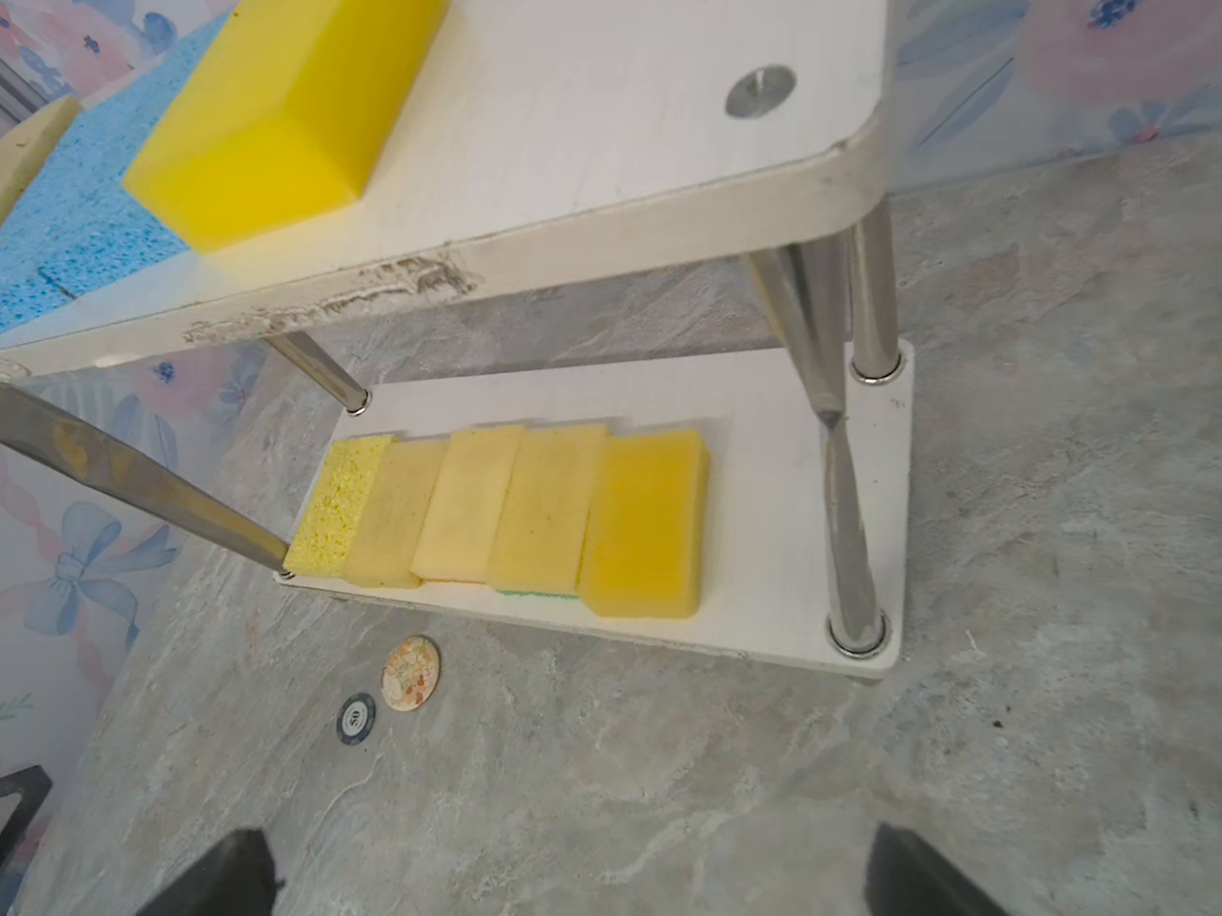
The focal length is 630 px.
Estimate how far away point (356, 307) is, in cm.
15.9
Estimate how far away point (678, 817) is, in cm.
39.0
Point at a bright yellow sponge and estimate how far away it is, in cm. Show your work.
Location: (350, 467)
Endpoints: (309, 575), (364, 436)
Size in the image = sqrt((364 - 309)^2 + (575 - 436)^2) = 149 px
Real size: about 12.3 cm
Depth = focal length * real size / size in the image = 630 * 12.3 / 149 = 52.0 cm
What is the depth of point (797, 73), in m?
0.107
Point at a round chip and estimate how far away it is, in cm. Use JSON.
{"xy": [413, 666], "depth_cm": 52.5}
